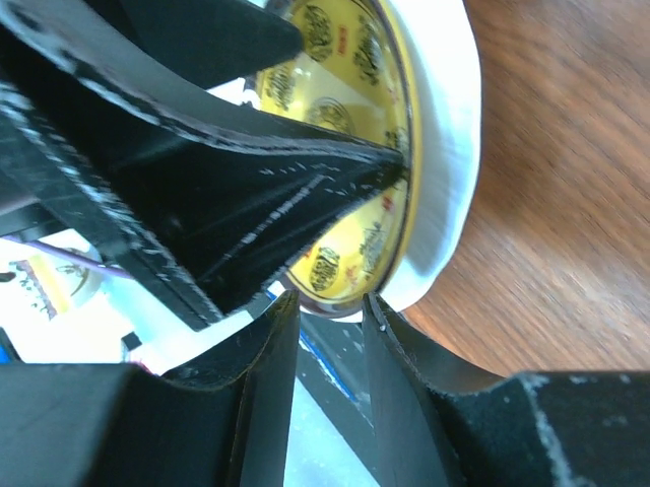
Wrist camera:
**Given the spot at pixel (266, 298) and the spot at pixel (330, 108), return the one farther from the camera.**
The spot at pixel (266, 298)

**Where along the depth axis is the spot at pixel (285, 239), counting from the camera?**
13.0 cm

**distance from camera to the spot at pixel (433, 345)?**
9.3 cm

**Please report the distance between the lens and the spot at pixel (212, 220).**
10.9 cm

**The spot at pixel (441, 402) and the spot at pixel (161, 154): how much farther off is the second one?**
3.6 cm

